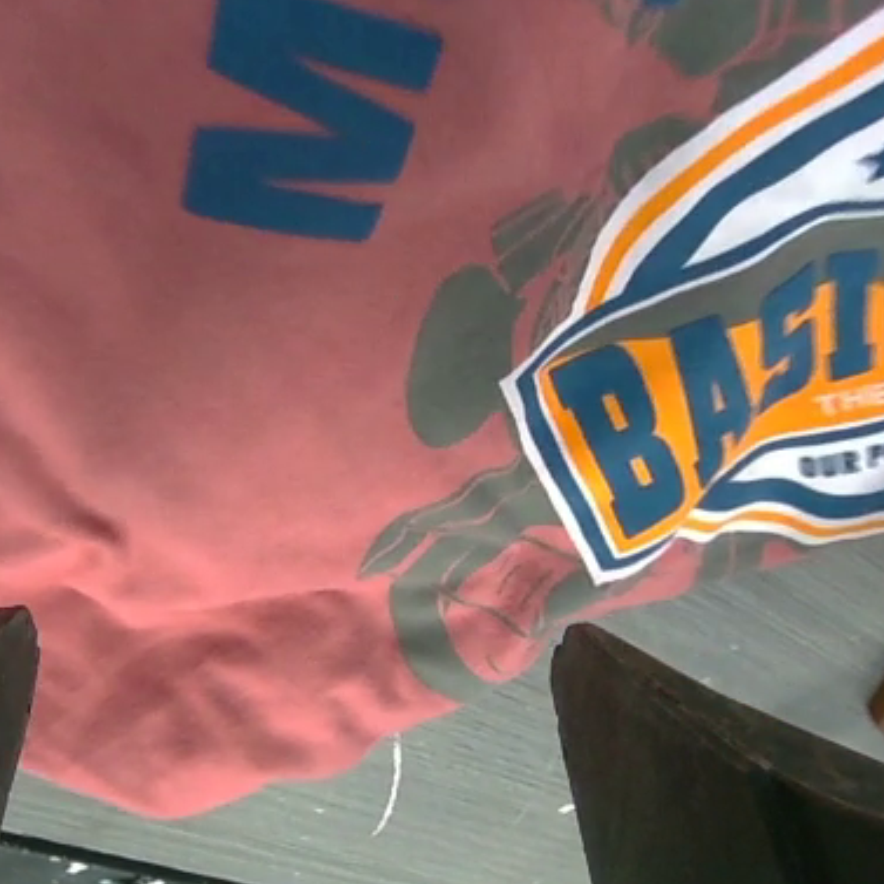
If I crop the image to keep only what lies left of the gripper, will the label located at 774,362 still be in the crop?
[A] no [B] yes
A
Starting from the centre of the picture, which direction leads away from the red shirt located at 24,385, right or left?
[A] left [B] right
B
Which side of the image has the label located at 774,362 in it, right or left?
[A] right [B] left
A
